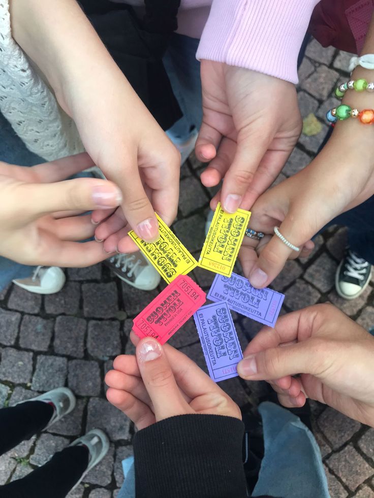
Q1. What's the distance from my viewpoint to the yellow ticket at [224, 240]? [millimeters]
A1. 306 millimeters

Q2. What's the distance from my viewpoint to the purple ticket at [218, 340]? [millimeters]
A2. 309 millimeters

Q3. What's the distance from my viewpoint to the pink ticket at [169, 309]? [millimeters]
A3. 300 millimeters

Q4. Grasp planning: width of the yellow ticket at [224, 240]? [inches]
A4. 0.9 inches

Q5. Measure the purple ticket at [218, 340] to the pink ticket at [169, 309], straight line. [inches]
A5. 1.6 inches

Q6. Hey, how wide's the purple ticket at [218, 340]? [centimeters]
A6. 2.4 centimeters

